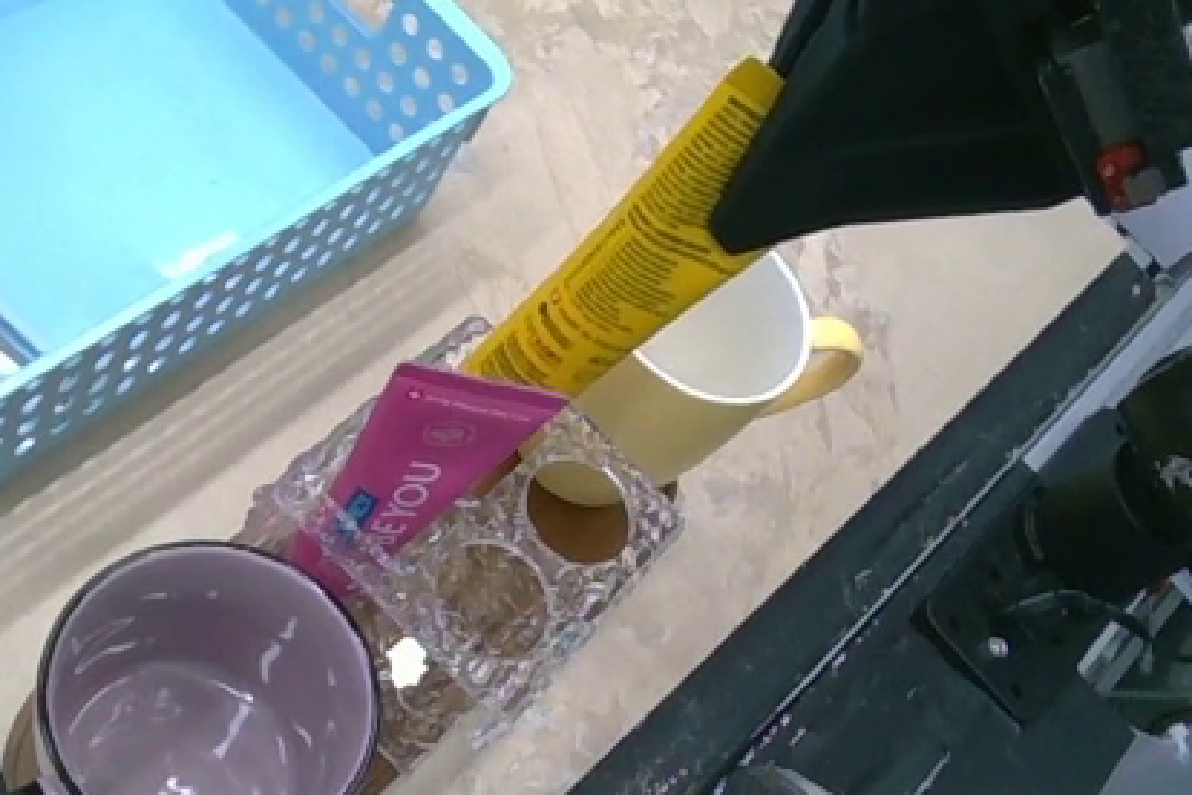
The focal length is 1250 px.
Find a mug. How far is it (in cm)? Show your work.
Position in the image: (750, 358)
Endpoints: (622, 450), (811, 314)
Apparent size = sqrt((811 - 622)^2 + (450 - 314)^2) = 233 px
Physical size: about 8.2 cm
Depth = focal length * physical size / apparent size = 1250 * 8.2 / 233 = 44.0 cm
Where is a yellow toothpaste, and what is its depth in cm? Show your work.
Position in the image: (646, 266)
Endpoints: (611, 211), (702, 295)
Apparent size = sqrt((702 - 611)^2 + (295 - 211)^2) = 124 px
Physical size: about 3.1 cm
Depth = focal length * physical size / apparent size = 1250 * 3.1 / 124 = 31.2 cm
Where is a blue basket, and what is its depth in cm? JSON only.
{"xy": [96, 70], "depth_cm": 53.0}
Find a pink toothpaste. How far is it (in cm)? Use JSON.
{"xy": [453, 419], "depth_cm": 31.8}
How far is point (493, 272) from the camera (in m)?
0.560
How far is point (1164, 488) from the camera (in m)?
0.500
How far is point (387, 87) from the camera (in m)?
0.531
